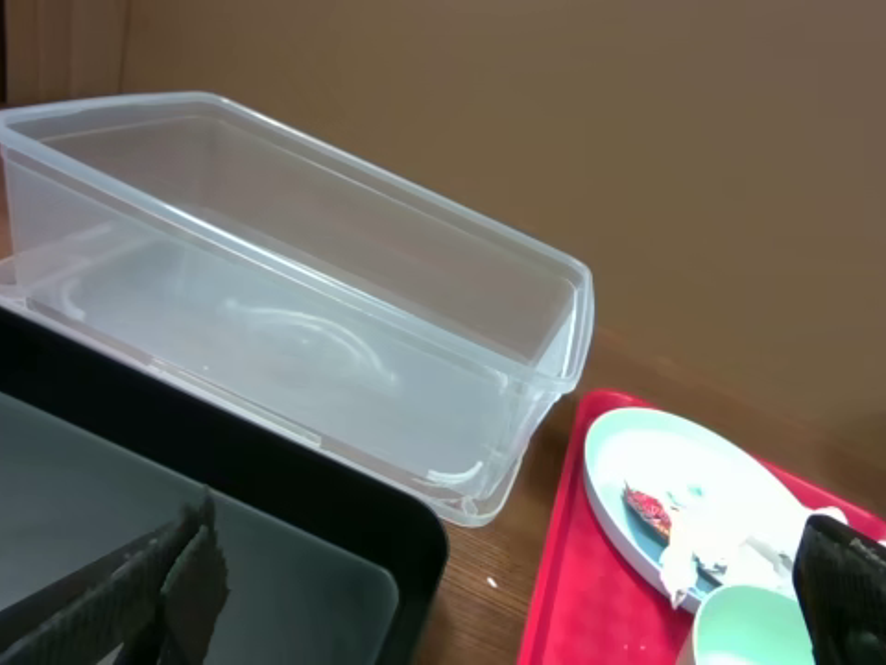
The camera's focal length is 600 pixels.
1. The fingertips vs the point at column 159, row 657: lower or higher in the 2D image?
higher
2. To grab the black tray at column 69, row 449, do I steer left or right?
left
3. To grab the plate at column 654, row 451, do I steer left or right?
right
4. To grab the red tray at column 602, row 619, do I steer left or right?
right
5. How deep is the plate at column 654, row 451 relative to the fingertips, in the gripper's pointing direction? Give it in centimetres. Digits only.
29.7
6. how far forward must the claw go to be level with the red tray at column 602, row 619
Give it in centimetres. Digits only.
14.4
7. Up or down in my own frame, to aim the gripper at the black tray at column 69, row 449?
down
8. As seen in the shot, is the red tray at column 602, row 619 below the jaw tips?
yes
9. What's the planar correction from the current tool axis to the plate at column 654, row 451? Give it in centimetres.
10.9 to the right, 20.6 down
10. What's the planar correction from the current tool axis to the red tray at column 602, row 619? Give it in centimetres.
4.9 to the right, 19.9 down
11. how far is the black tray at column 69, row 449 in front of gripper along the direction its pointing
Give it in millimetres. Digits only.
148
